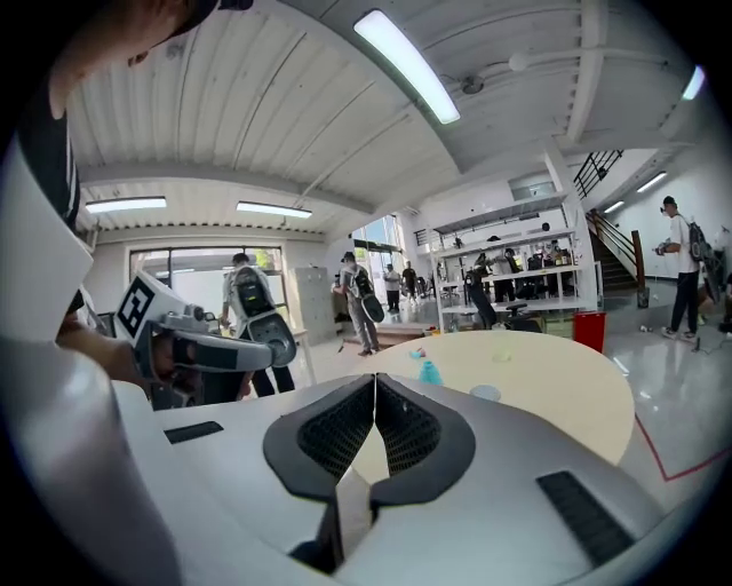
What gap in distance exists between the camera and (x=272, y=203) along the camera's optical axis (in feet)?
8.928

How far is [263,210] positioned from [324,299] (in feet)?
8.277

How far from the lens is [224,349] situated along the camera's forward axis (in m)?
0.124

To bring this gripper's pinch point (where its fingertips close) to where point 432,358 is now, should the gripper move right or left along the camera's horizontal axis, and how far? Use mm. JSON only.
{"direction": "right", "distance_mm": 270}

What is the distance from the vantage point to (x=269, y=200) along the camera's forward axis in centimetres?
262.2

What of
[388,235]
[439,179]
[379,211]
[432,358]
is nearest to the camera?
[432,358]

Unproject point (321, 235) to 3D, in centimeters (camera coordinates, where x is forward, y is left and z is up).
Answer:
(475.2, 149.6, 166.0)

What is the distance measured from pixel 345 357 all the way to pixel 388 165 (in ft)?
10.703

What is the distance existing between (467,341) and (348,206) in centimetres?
306.2

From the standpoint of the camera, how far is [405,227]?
5.888 meters

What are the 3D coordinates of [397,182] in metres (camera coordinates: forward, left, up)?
(2.750, -0.419, 1.950)

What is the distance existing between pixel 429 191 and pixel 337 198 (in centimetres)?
164.1

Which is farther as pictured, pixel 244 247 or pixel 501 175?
pixel 501 175

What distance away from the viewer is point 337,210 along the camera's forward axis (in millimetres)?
3554

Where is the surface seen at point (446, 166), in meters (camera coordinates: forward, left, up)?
(2.324, -1.183, 2.049)

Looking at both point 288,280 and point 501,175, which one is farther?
point 501,175

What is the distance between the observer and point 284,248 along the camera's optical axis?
4063 millimetres

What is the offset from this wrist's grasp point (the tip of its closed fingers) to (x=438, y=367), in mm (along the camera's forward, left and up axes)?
(523, -263, -245)

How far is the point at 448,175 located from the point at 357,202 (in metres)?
1.773

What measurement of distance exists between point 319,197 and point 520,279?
11.545ft

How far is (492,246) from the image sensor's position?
1946 millimetres

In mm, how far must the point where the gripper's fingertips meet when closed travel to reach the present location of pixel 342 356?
3244

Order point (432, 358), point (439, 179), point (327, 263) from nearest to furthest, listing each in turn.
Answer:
point (432, 358), point (439, 179), point (327, 263)

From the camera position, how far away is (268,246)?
393.0 centimetres

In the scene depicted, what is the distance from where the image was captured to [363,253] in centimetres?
543.5

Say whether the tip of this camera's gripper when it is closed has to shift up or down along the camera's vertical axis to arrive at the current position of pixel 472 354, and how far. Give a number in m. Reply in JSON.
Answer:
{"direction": "down", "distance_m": 0.218}

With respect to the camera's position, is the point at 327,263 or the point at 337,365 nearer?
the point at 337,365
